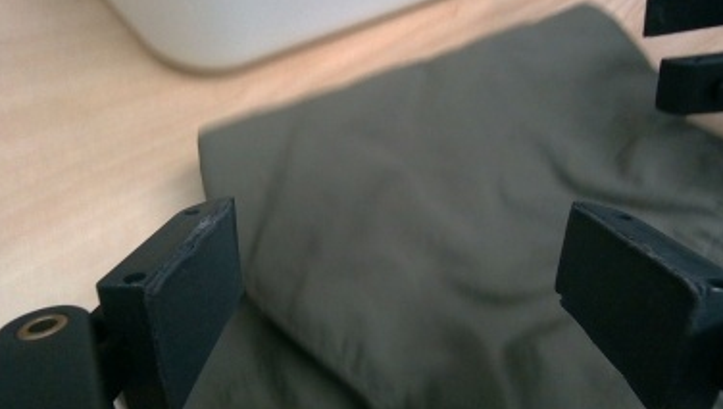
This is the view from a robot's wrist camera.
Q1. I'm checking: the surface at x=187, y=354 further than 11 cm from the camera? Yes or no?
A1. No

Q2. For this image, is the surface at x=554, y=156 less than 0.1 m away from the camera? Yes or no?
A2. No

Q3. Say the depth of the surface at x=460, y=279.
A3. 15.2 cm

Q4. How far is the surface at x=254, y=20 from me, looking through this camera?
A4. 17.3 cm

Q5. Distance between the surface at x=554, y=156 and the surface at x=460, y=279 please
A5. 8.0 cm

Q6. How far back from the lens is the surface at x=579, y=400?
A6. 13.2 cm

